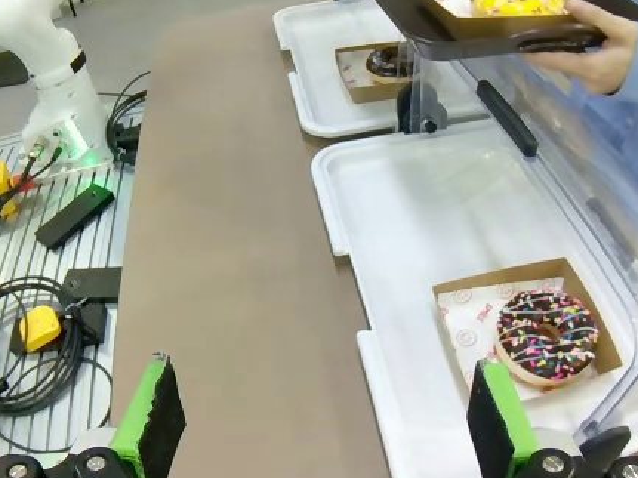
Prompt: What distance separates pixel (321, 360) from the camera?
Response: About 19.3in from the camera.

Prompt: Let me check the distance from pixel (6, 432) to pixel (629, 250).
Response: About 28.5in, straight-line.

Prompt: Taking depth into account, what's the distance between pixel (330, 329) and pixel (321, 360)?
Response: Looks like 1.4in.

Prompt: Report the depth value at pixel (536, 317).
Response: I'd estimate 17.5in.

